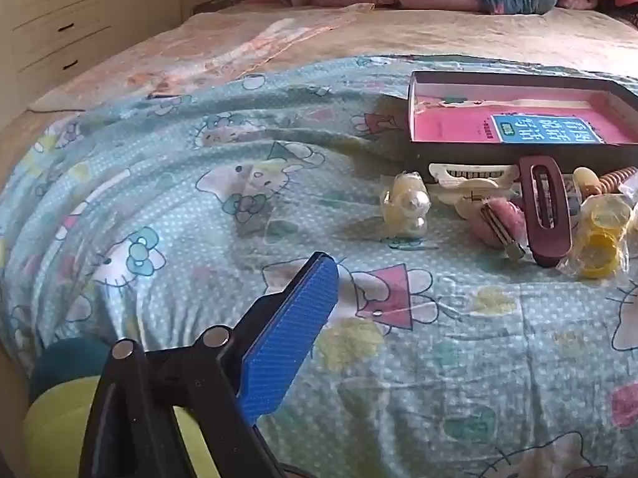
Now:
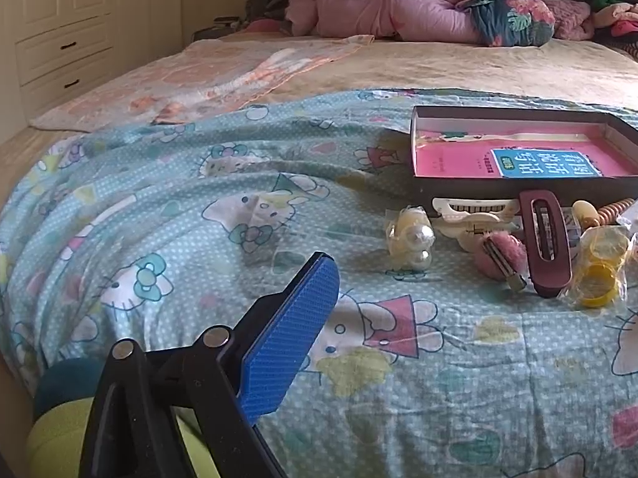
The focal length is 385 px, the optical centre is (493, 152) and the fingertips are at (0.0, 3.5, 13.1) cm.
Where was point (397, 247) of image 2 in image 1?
[392, 213]
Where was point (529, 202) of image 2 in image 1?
[528, 168]
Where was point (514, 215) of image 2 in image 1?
[513, 182]
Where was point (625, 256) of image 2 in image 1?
[627, 226]
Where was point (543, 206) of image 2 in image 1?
[543, 172]
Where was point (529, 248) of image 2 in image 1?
[528, 216]
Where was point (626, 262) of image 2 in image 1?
[628, 232]
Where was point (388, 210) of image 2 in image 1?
[384, 176]
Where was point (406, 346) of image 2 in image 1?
[400, 317]
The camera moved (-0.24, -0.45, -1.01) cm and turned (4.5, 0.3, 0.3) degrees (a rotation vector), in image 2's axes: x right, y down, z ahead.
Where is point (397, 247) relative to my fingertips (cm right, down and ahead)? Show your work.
Same point in image 1: (392, 213)
Lens distortion: small
Corrected for the turn = (392, 213) rotated by (-4.5, -0.3, -0.3) degrees = (389, 245)
Parallax in x = 389 - 397 = -8 px, too small to triangulate
Depth ~ 26.5 cm
Right of the camera ~ -6.9 cm
Down from the camera ~ 6.8 cm
Offset = (right, down, depth) - fingertips = (-6.9, 6.8, 26.5) - (0.0, 3.5, 13.1) = (-6.9, 3.3, 13.4) cm
Between the fingers? no
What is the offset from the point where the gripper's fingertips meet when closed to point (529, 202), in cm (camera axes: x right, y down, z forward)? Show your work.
Same point in image 1: (528, 168)
Lens distortion: small
Corrected for the turn = (528, 168) rotated by (-4.5, -0.3, -0.3) degrees = (526, 198)
Parallax in y = 198 - 202 = -4 px, too small to triangulate
Depth ~ 31.7 cm
Right of the camera = (x - centre x) * depth / focal length = (529 - 493) * 31.7 / 385 = 3.0 cm
Down from the camera = (y - centre y) * depth / focal length = (202 - 152) * 31.7 / 385 = 4.1 cm
Offset = (right, down, depth) - fingertips = (3.0, 4.1, 31.7) - (0.0, 3.5, 13.1) = (3.0, 0.6, 18.6) cm
Between the fingers? no
